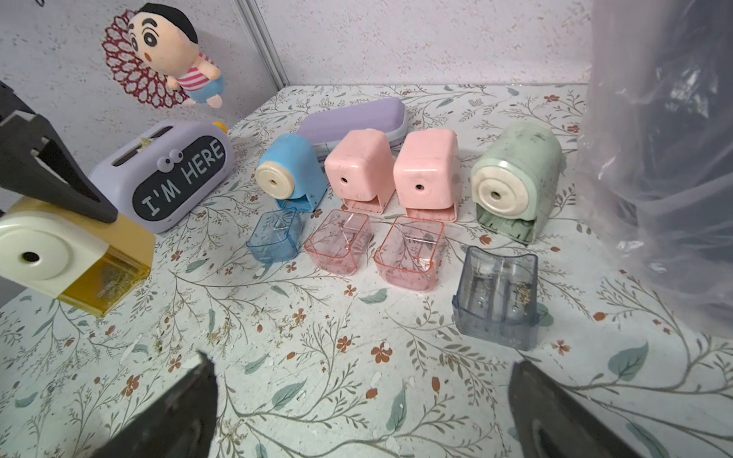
Which is nearest the camera out of the spot at pixel (551, 278) and the spot at pixel (709, 258)? Reply in plain English.
It's the spot at pixel (709, 258).
What's the depth to the spot at pixel (48, 25)? Reply in plain English.
I'd say 18.5 inches.
How far back from the lens is the spot at pixel (139, 438)? Reply in plain English.
Estimated at 2.7 inches.
How far back from the lens is the spot at pixel (381, 122)? Reply in plain English.
Its depth is about 17.1 inches.
How much depth separates the spot at pixel (436, 257) from the spot at pixel (270, 135)? Reply in plain English.
That's about 11.6 inches.
